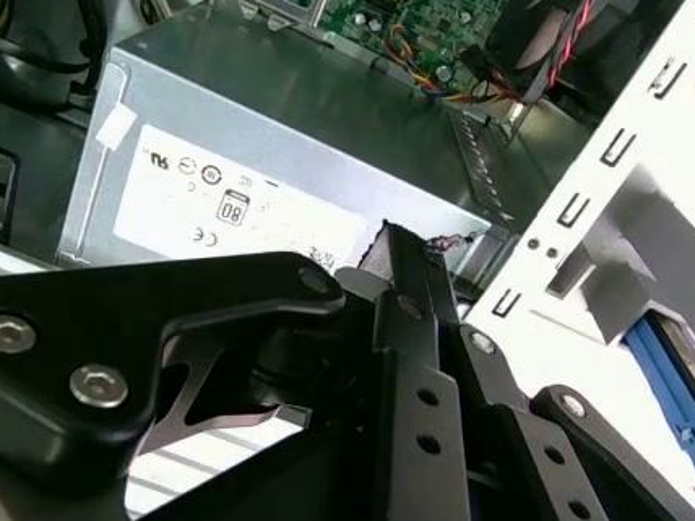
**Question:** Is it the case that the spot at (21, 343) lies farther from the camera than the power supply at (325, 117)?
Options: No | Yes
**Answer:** No

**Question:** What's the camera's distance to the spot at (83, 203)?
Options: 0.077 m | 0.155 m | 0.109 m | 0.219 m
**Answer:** 0.219 m

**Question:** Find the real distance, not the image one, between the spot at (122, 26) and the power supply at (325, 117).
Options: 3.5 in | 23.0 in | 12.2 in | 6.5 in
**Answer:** 6.5 in

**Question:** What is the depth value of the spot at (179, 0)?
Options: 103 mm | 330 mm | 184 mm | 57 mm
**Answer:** 330 mm

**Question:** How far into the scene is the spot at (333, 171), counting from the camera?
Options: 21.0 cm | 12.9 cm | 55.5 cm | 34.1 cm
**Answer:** 21.0 cm

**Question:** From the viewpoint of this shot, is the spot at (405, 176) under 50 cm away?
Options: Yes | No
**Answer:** Yes

